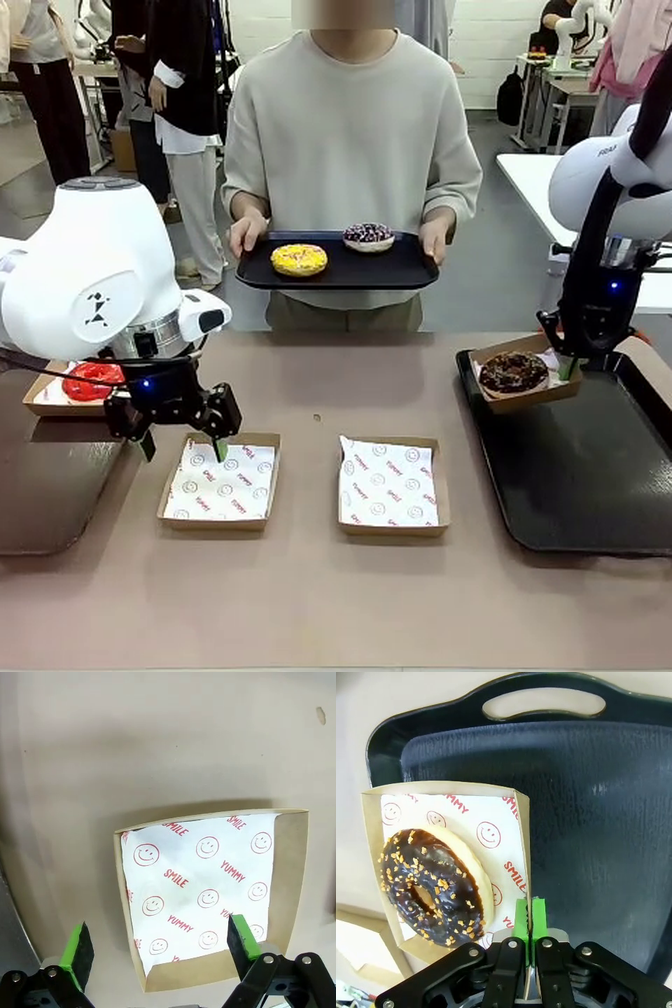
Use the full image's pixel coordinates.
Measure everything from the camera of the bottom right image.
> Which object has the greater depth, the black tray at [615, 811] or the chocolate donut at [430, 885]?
The black tray, it's more distant.
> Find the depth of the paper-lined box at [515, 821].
The paper-lined box at [515, 821] sits about 14.0 cm away.
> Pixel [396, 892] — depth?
It's 16.4 cm away.
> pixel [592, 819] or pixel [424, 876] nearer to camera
Pixel [424, 876] is closest.
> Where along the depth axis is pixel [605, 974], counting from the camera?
Pixel [605, 974] sits about 7.9 cm away.
